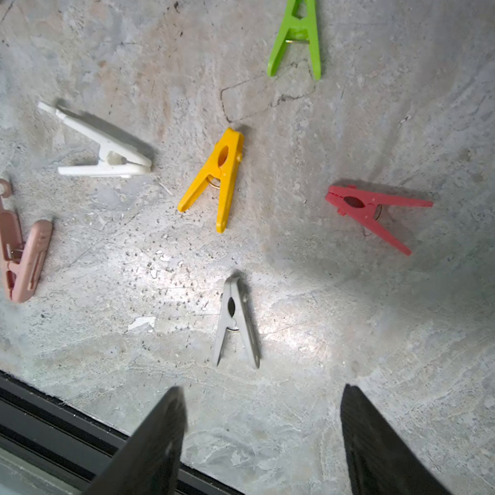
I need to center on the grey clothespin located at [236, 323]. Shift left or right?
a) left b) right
a)
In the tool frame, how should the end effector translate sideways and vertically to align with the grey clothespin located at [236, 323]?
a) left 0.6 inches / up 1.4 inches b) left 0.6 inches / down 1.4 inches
b)
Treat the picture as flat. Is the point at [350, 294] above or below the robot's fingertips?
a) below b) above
b)
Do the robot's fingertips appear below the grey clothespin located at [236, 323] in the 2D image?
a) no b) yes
b)
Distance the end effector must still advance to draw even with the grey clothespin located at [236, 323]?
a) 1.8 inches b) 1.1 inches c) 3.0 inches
c)
